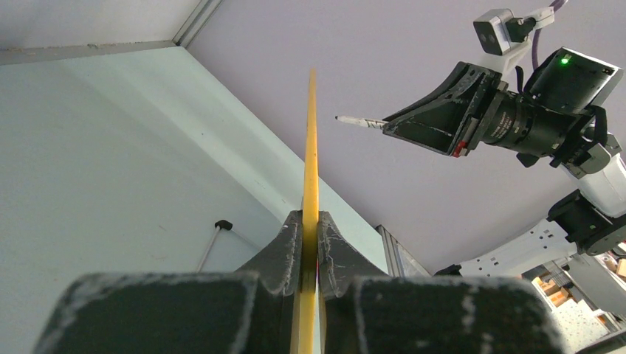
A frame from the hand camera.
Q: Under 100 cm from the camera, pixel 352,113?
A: yes
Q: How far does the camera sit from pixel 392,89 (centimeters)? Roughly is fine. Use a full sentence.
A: The distance from the camera to pixel 392,89 is 79 cm.
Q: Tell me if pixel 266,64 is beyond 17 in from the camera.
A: yes
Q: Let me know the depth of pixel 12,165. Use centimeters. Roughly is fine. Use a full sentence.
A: In this image, the depth of pixel 12,165 is roughly 27 cm.
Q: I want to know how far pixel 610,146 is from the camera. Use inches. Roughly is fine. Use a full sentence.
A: Looking through the camera, pixel 610,146 is about 16 in away.
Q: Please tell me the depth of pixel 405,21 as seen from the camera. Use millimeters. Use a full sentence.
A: Pixel 405,21 is at a depth of 721 mm.
